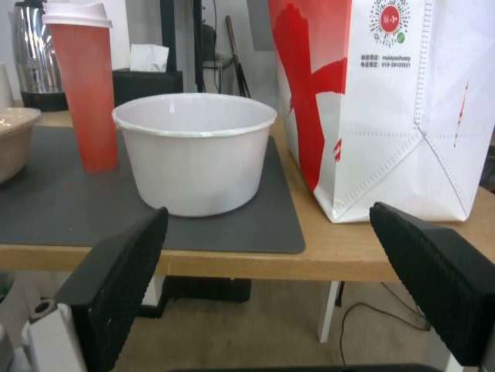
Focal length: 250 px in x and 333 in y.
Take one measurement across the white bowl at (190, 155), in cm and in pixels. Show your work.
Actual size ≈ 17.8 cm
Edge pixels: (128, 155), (264, 155)
Size in the image = 264 − 128 = 136 px
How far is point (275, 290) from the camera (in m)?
1.45
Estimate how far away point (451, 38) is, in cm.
28.9
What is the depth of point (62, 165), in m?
0.44
